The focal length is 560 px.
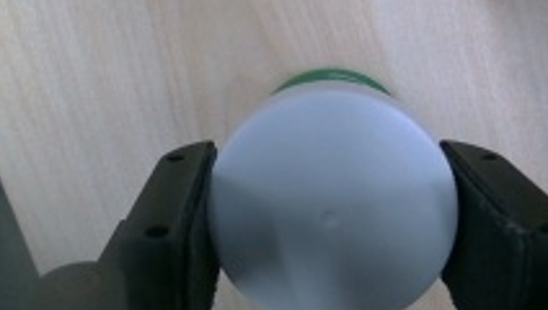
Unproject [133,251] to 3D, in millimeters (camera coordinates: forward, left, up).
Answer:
(73, 18, -12)

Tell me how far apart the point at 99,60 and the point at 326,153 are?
84mm

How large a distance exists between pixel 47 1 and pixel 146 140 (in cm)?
4.3

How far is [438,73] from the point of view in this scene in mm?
138

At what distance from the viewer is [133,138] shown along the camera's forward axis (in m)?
0.149

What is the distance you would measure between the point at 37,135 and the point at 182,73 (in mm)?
44

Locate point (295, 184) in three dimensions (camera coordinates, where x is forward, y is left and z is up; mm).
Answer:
(86, -3, -5)

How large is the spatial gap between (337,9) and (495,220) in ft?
0.249

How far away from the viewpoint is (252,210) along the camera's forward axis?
0.088m

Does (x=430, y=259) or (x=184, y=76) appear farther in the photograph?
(x=184, y=76)

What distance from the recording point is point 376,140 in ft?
0.279

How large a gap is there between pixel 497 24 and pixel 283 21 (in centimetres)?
5.2

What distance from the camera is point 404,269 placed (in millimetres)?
87

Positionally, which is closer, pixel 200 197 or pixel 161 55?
pixel 200 197

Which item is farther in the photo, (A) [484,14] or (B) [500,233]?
(A) [484,14]

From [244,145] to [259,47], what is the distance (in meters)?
0.060

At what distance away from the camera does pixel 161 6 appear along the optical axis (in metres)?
0.141

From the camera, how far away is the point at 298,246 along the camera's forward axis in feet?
0.287

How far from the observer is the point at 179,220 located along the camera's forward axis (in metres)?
0.076

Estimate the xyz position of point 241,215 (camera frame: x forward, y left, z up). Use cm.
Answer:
(8.8, 0.5, -0.9)

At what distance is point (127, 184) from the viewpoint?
0.152 m
